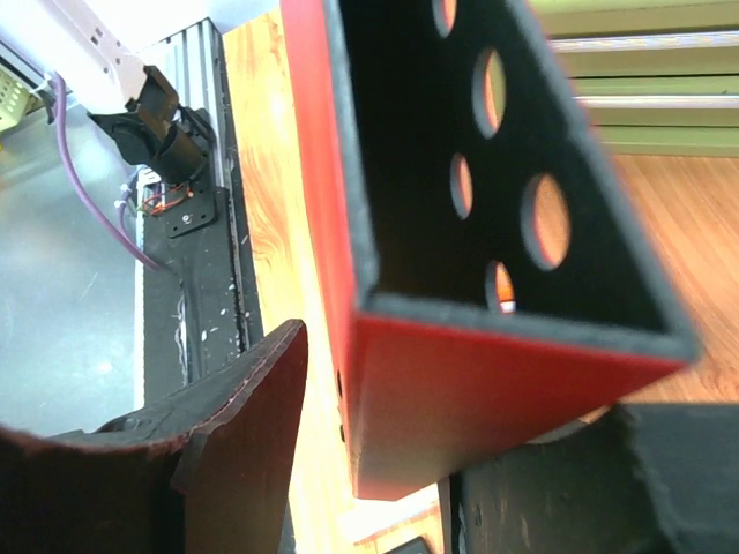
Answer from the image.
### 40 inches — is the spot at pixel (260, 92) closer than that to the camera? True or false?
True

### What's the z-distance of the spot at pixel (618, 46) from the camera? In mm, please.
360

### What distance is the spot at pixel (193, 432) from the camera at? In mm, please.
69

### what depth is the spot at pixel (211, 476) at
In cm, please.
7.1

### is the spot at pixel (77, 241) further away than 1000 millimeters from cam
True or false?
False

